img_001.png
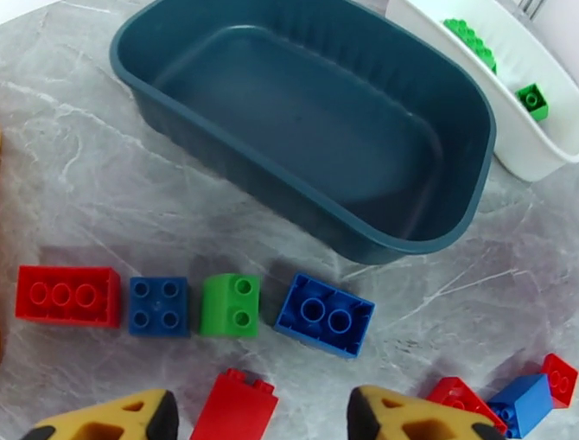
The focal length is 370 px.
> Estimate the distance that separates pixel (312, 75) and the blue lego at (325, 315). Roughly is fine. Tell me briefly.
About 19 centimetres, straight-line.
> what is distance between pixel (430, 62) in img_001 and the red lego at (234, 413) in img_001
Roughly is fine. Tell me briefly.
They're about 26 centimetres apart.
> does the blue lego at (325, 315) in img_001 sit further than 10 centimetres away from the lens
Yes
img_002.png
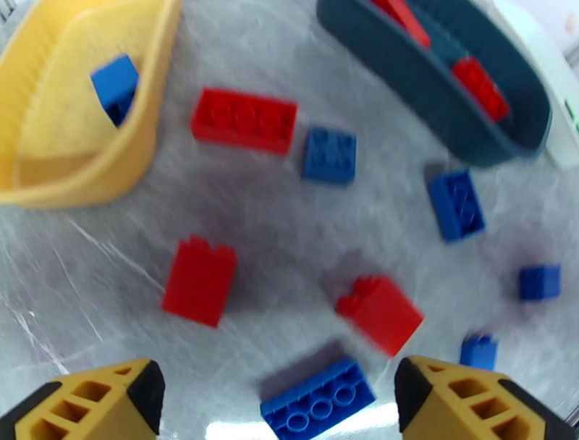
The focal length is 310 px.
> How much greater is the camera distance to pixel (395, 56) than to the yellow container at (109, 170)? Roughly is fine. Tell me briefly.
5 centimetres.
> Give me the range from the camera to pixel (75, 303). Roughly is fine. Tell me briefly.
The camera is 17 centimetres from pixel (75, 303).
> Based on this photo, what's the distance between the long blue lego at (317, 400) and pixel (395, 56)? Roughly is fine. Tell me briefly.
Close to 24 centimetres.
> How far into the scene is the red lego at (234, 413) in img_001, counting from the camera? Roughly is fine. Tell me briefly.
Looks like 15 centimetres.
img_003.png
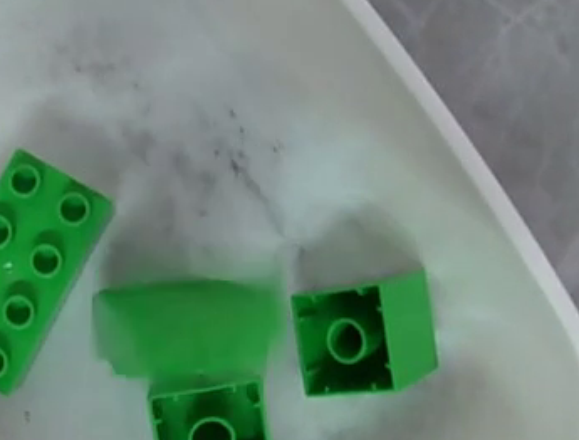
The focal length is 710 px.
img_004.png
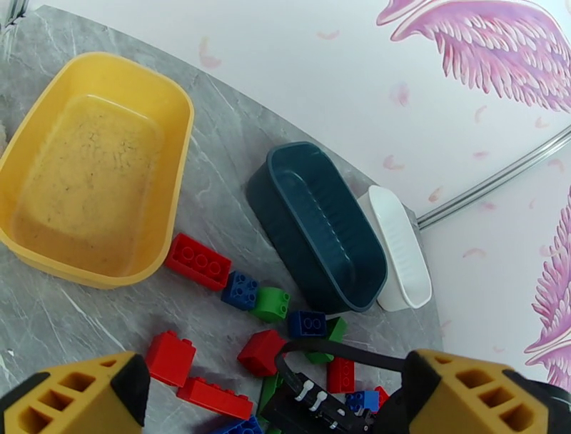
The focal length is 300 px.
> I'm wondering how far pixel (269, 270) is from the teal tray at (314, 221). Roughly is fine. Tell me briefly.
Best guess: 14 centimetres.
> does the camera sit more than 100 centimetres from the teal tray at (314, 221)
No
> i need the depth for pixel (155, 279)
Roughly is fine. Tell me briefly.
About 27 centimetres from the camera.
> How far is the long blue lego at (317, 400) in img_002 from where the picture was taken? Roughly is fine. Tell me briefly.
About 15 centimetres.
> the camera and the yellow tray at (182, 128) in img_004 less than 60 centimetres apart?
Yes
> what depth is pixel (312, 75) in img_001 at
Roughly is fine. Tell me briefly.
It's about 28 centimetres away.
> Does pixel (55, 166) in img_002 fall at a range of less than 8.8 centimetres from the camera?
No
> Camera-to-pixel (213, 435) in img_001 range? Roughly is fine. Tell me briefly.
Approximately 15 centimetres.
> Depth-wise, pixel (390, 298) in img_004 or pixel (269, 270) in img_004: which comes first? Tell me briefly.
Pixel (269, 270) in img_004, I think.
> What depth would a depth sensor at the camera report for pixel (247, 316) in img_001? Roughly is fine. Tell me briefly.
I'd estimate 17 centimetres.
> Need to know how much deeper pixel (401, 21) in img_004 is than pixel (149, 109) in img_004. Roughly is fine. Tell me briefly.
5 centimetres.
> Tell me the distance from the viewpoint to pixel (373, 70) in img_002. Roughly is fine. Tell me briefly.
I'd estimate 22 centimetres.
